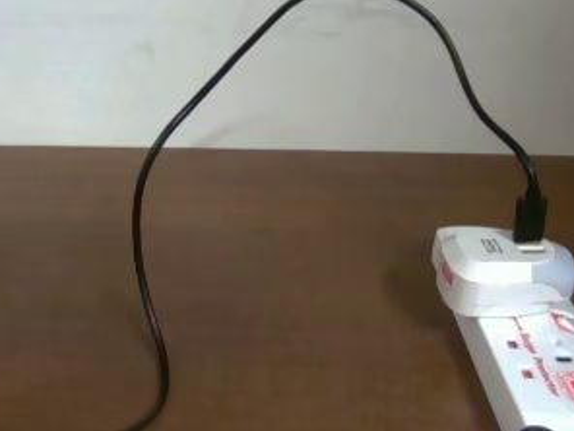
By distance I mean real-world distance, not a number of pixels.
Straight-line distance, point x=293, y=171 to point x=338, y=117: 3.0in.
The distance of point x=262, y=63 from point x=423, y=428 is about 14.6in.
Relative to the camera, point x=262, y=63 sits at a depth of 23.1in.
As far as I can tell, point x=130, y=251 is 17.8in from the camera.
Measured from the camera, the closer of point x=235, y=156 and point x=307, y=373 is point x=307, y=373.
